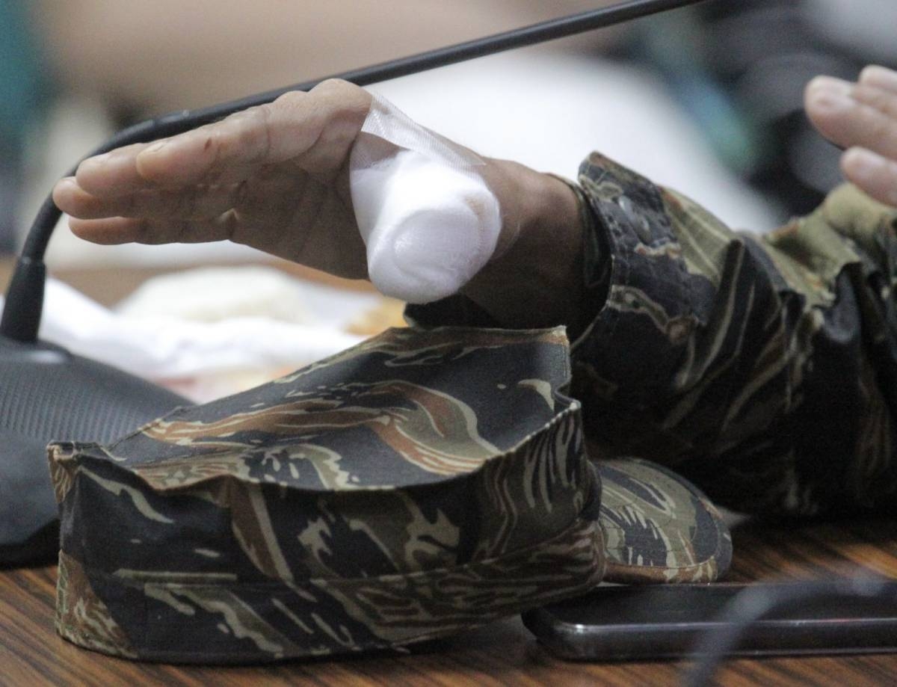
please estimate depth for the white bandage wrapping knot
Give it in cm.
Answer: Maybe 64.8 cm.
How far from the camouflage cap located at (362,505) is the white bandage wrapping knot located at (418,207)? Give it in cm.
Answer: Approximately 12.4 cm.
Measure the point at (440,251) to the point at (411,539), straight line. Give it in cm.
Answer: roughly 12.2 cm
From this vantage point, how far off is the point at (276,190)? Give it in cm.
Answer: It's 69.2 cm away.
Give the depth of the camouflage cap located at (362,505) relative to the camera. Give it in cm.
Answer: Close to 58.3 cm.
dist the point at (276,190) to the point at (410,196)? Give it in cm.
Answer: Estimated: 6.7 cm.
What's the distance to the point at (440,251) from the camera position? Give it in cm.
Answer: It's about 65.5 cm away.
